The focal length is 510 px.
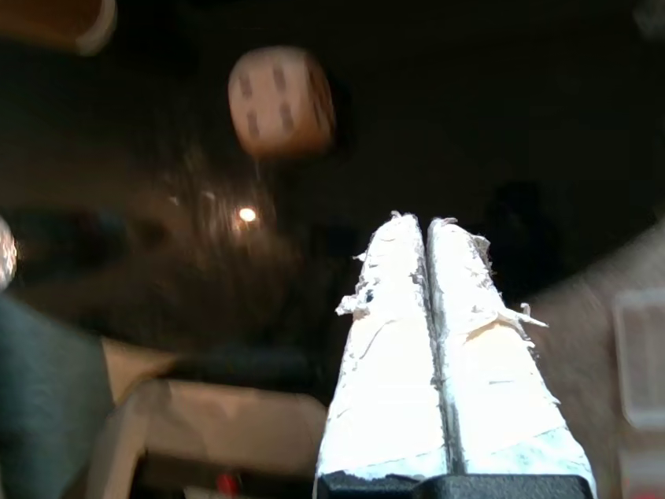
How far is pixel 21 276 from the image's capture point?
17.73 inches

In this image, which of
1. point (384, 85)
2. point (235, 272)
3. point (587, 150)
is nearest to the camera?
point (587, 150)

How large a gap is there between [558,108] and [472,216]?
83 mm

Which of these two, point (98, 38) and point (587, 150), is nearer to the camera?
point (587, 150)

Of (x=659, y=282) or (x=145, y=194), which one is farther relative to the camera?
(x=659, y=282)

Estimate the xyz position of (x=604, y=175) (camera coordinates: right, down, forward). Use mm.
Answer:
(162, -44, 288)

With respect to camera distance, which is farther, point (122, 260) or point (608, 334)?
point (608, 334)

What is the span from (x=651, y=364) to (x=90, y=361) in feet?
3.090

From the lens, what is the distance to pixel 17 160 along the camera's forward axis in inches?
17.44

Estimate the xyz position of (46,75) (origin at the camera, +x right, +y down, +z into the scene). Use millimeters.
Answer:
(-226, -138, 427)

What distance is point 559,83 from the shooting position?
0.969 ft

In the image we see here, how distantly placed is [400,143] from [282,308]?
14.4 centimetres

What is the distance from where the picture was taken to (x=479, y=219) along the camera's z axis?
316 millimetres

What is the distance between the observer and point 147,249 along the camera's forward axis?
407 mm

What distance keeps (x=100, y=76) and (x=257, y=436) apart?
0.555 metres

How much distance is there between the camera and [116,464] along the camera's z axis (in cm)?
82.7

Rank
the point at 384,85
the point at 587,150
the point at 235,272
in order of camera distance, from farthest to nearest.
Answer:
the point at 235,272 → the point at 384,85 → the point at 587,150

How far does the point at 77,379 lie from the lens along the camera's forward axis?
0.991m

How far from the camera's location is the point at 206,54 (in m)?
0.378

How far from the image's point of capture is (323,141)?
0.345 metres

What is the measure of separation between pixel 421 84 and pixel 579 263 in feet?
0.494

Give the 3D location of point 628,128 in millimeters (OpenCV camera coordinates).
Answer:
(173, -71, 282)

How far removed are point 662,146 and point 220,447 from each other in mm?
729
